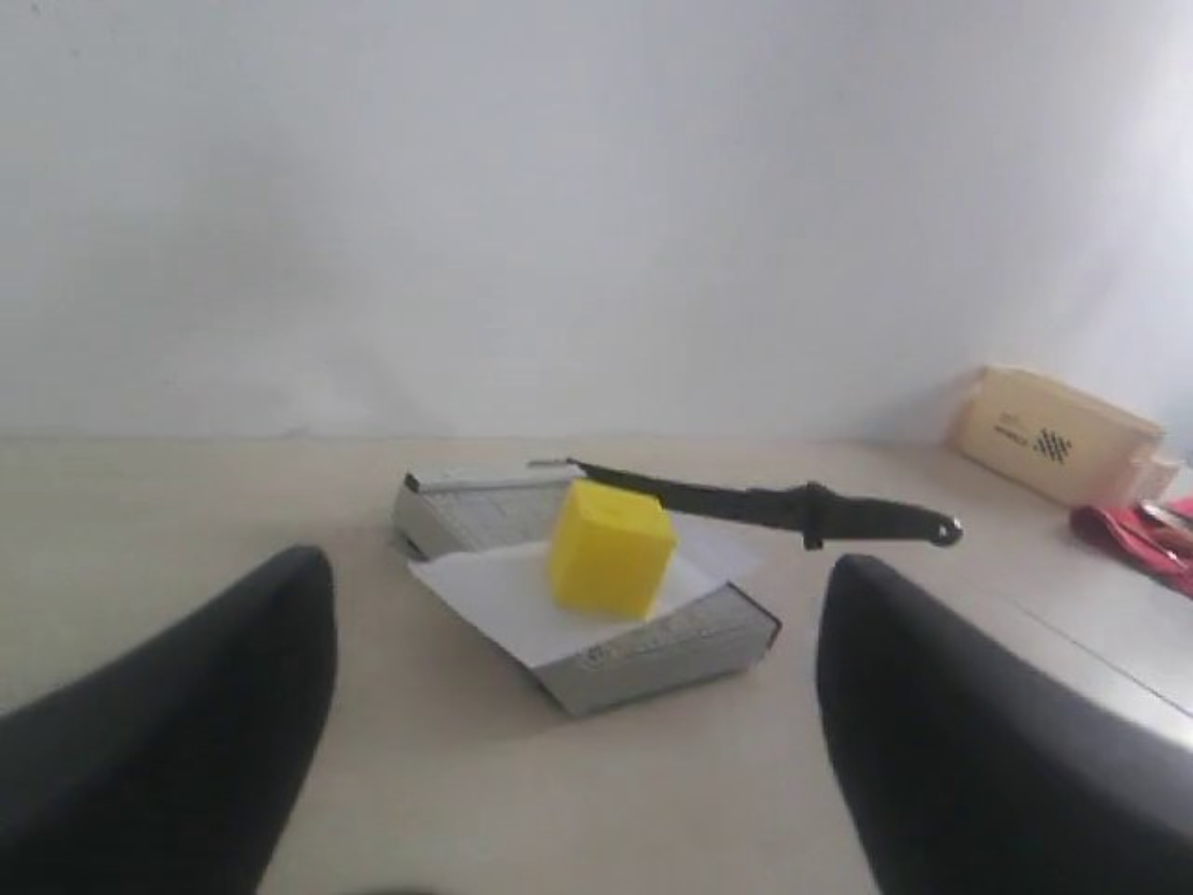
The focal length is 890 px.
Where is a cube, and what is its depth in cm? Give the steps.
Location: (616, 536)
Edge pixels: (596, 610), (626, 491)
Span in pixels = √((626 - 596)² + (610 - 491)²) = 123 px
Physical span ≈ 8.0 cm
Depth = focal length · physical span / span in pixels = 890 · 8.0 / 123 = 57.9 cm
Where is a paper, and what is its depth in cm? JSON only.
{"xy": [498, 588], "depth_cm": 54.9}
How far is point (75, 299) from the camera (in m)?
0.598
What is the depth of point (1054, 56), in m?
1.112
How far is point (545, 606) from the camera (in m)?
0.549
